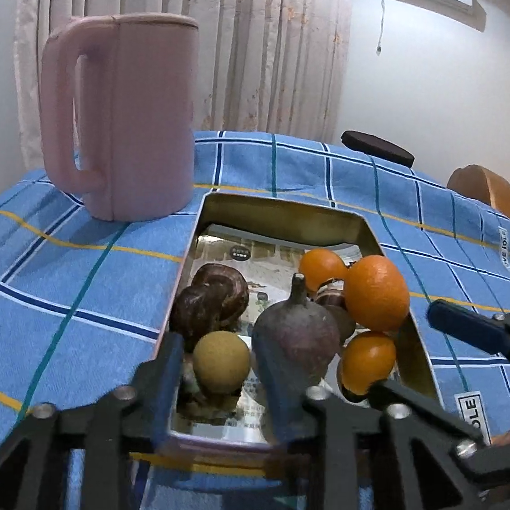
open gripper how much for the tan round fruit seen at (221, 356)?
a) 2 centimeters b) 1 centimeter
a
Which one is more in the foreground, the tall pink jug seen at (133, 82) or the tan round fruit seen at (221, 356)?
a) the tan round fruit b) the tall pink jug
a
